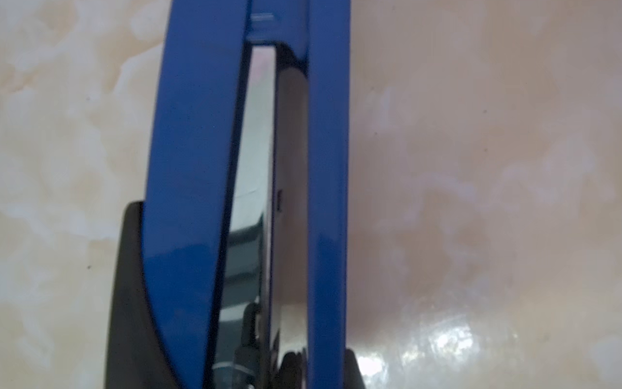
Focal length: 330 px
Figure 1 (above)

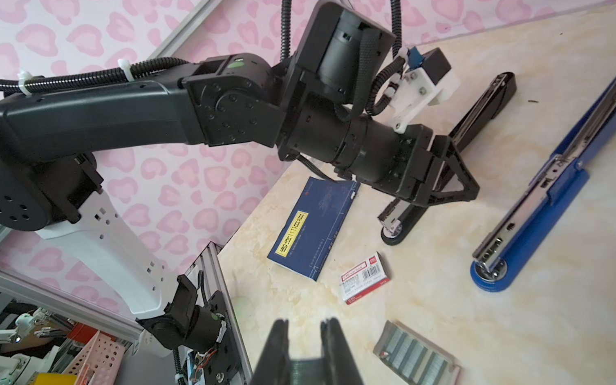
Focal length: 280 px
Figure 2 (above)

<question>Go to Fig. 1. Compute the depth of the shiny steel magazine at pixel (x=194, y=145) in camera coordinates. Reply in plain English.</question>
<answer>Estimated at 7.6 cm.</answer>
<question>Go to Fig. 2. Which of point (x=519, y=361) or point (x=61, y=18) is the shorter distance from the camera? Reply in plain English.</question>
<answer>I'd say point (x=519, y=361).</answer>
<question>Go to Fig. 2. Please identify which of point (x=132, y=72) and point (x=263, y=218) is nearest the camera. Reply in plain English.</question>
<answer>Pretty sure it's point (x=132, y=72).</answer>
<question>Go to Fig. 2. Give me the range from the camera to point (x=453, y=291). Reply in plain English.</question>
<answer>Somewhere near 30.9 cm.</answer>
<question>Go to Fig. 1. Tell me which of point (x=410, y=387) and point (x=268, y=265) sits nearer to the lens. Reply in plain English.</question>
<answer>Closer: point (x=268, y=265)</answer>
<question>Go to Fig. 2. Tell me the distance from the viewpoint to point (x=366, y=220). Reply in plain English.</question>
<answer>Close to 45.2 cm.</answer>
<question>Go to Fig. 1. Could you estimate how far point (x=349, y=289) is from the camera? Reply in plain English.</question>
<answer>11.5 cm.</answer>
